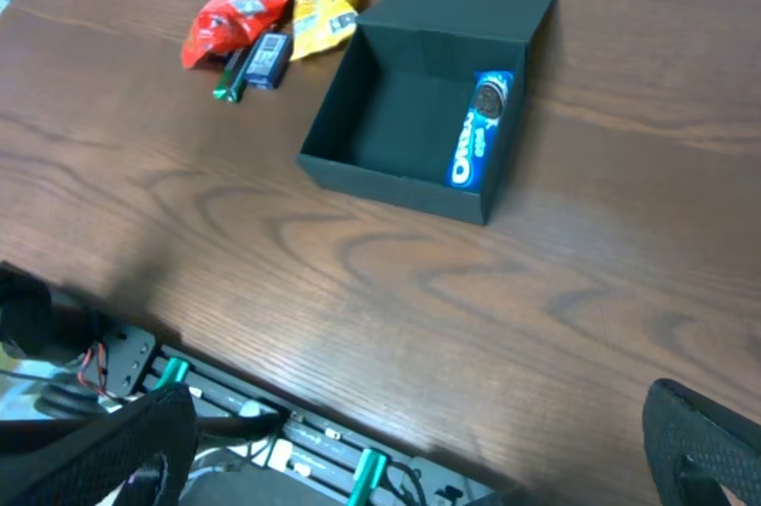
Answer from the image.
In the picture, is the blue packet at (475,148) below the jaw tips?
no
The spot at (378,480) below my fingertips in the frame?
yes
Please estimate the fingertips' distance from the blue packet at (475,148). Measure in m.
0.412 meters
